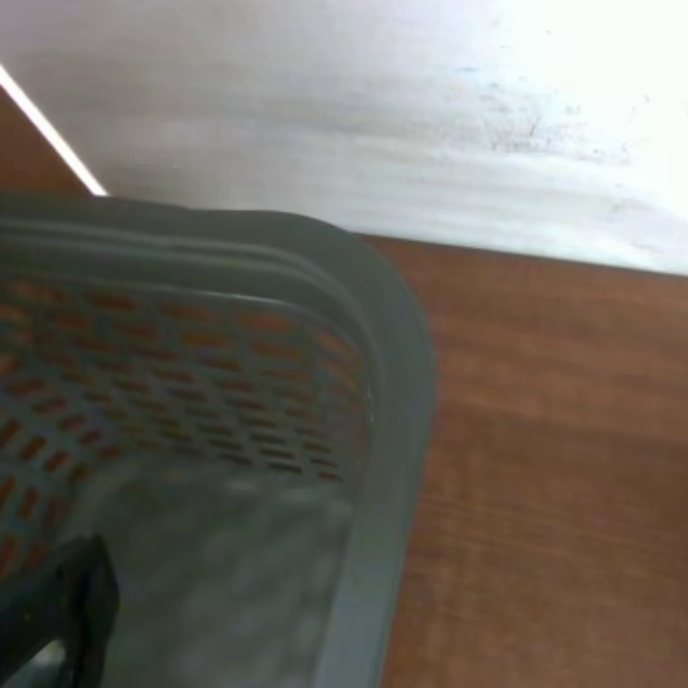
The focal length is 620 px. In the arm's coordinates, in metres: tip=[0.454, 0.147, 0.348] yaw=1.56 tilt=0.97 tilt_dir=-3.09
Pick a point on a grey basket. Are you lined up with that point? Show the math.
Grey basket: pixel (136, 371)
Going straight down, the gripper lands at: (465, 663)
Error right in the image: about -0.168 m
Error up in the image: about 0.129 m
Image right, in the arm's axes = (cos(yaw), sin(yaw)) = (cos(1.56), sin(1.56)) = (0.011, 1.000)
Image up, in the arm's axes = (-sin(yaw), cos(yaw)) = (-1.000, 0.011)
Move = error right * image right + error up * image up = -0.168 * (0.011, 1.000) + 0.129 * (-1.000, 0.011) = (-0.131, -0.167) m
Target = tip + move = (0.454, 0.147) + (-0.131, -0.167) = (0.323, -0.020) m
Distance to move = sqrt((-0.131)^2 + (-0.167)^2) = 0.212 m
Lined up (within 0.02 m)? 0.212 >= 0.02, so no
